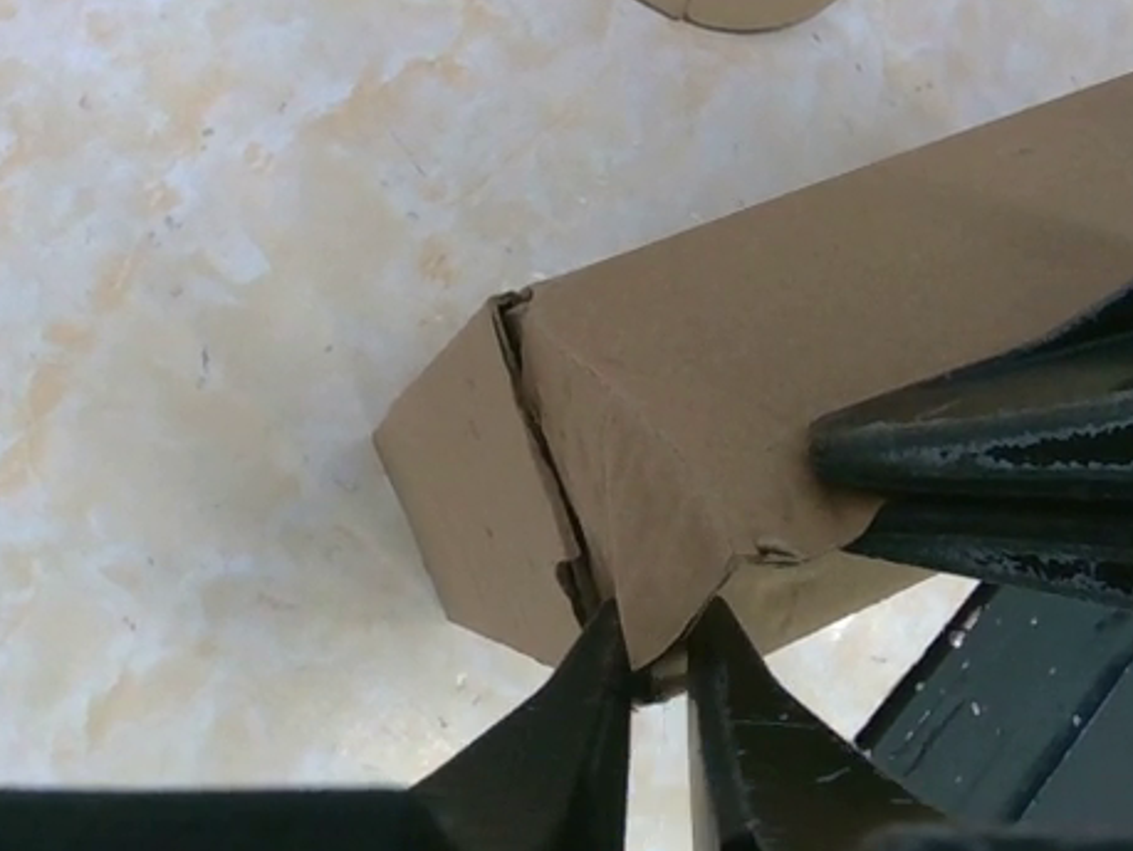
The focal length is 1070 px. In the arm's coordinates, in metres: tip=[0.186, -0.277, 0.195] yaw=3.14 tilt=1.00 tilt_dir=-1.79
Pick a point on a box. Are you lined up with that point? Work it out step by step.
Box: pixel (590, 439)
Spot straight below the gripper: (465, 599)
Error right in the picture ≈ -0.014 m (measured in the arm's xy plane; from this camera angle, the point appears right of the landing spot)
Error up in the picture ≈ 0.023 m
Picture right, in the arm's axes = (cos(yaw), sin(yaw)) = (cos(3.14), sin(3.14)) = (-1.000, 0.002)
Picture up, in the arm's axes = (-sin(yaw), cos(yaw)) = (-0.002, -1.000)
Move = error right × picture right + error up × picture up = -0.014 × (-1.000, 0.002) + 0.023 × (-0.002, -1.000) = (0.014, -0.023) m
Target = tip + move = (0.186, -0.277) + (0.014, -0.023) = (0.200, -0.300) m
Distance to move = √(0.014² + (-0.023)²) = 0.027 m
Lined up (within 0.02 m)? 0.027 ≥ 0.02, so no
